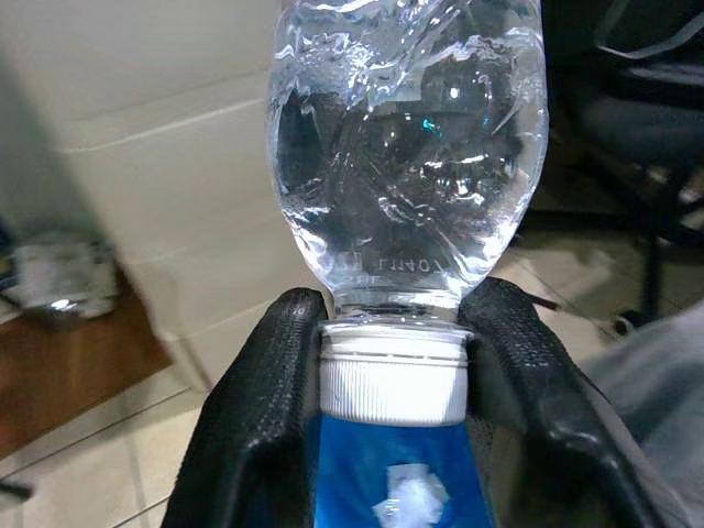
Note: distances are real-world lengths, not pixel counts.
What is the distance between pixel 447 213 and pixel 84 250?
3.883 feet

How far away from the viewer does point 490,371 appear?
0.072 metres

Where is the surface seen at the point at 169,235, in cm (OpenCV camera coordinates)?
(-25.5, -3.8, 61.7)

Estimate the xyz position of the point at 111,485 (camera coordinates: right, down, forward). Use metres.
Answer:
(-0.442, 0.403, 0.809)

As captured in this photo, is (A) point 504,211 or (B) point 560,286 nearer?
(A) point 504,211

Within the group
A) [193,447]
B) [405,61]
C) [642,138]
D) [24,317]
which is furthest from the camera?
[24,317]

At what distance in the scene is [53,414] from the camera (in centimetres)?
87.4

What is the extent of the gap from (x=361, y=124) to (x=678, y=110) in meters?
0.975

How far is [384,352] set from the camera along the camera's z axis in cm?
7.5

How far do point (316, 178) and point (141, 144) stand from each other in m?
0.517

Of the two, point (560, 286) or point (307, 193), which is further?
point (560, 286)

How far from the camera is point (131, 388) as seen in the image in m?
0.918

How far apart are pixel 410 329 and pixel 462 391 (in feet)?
0.044

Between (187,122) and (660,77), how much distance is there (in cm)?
82.9

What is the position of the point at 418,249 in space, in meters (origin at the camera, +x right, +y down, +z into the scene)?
(0.012, -0.003, 0.088)

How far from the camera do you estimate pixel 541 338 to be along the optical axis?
71mm

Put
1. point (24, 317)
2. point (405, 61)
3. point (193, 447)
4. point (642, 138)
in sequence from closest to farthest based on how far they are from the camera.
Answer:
point (193, 447) → point (405, 61) → point (642, 138) → point (24, 317)

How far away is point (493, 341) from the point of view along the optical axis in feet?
0.240

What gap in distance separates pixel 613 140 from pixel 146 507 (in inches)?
41.39

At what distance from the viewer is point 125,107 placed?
1.640 feet

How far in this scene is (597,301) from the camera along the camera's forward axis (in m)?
1.005

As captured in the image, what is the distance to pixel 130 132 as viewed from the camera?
51.7 centimetres

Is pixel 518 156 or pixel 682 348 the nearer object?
pixel 518 156
